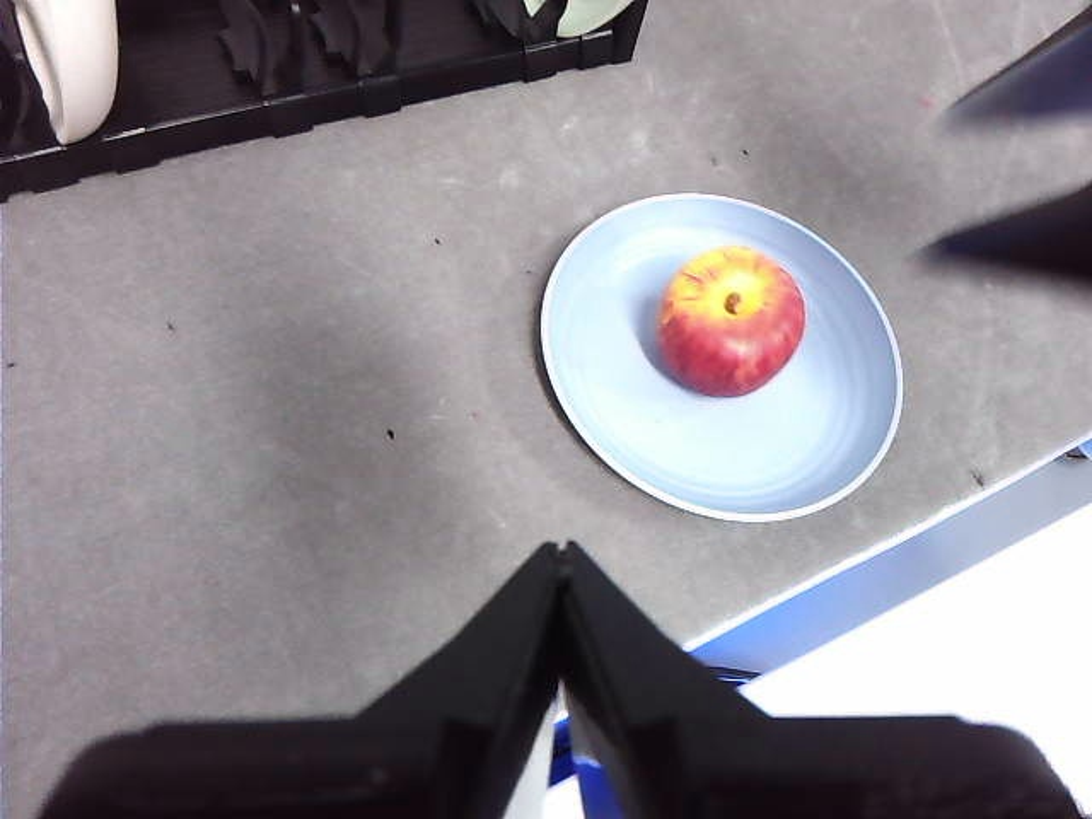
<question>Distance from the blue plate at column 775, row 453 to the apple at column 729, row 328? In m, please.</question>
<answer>~0.074 m</answer>
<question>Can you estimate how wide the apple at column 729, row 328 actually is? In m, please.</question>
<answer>~0.077 m</answer>
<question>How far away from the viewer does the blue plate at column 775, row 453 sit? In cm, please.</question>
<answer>~40.7 cm</answer>
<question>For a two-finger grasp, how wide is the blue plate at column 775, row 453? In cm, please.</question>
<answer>~19.6 cm</answer>
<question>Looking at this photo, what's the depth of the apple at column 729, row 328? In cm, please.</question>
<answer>~38.1 cm</answer>
